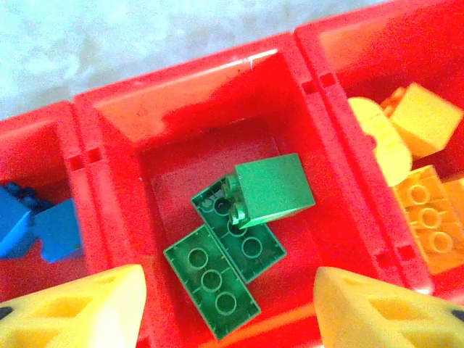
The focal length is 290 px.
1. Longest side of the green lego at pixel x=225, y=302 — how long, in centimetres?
around 6.3 cm
